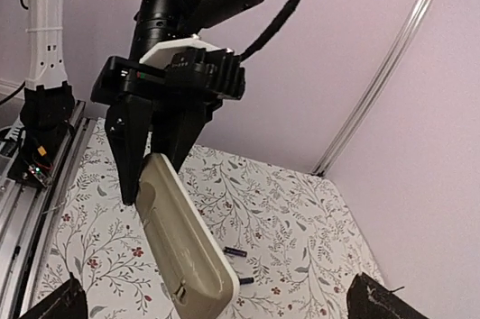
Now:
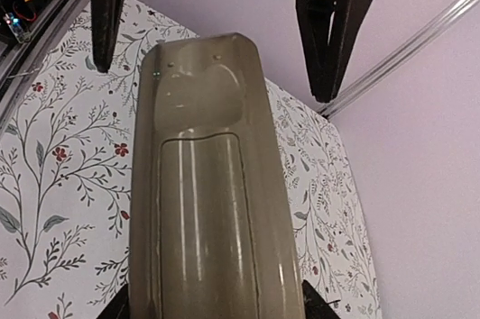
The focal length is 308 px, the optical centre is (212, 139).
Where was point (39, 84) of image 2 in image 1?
[67, 215]
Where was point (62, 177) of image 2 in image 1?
[97, 279]
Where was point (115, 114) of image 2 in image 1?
[128, 227]
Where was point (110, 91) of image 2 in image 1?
[121, 209]
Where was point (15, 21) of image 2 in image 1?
[38, 170]
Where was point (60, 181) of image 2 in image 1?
[96, 282]
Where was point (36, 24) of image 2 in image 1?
[53, 169]
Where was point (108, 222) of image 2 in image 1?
[136, 305]
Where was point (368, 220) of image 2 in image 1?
[376, 255]
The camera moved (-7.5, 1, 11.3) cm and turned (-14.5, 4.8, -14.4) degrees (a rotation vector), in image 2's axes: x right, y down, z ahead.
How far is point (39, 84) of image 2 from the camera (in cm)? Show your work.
In image 1: (67, 215)
Lens distortion: too large to triangulate
Estimated depth ≈ 32.7 cm
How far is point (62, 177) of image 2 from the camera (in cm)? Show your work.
In image 1: (97, 279)
Lens distortion: too large to triangulate
Estimated depth ≈ 29.0 cm
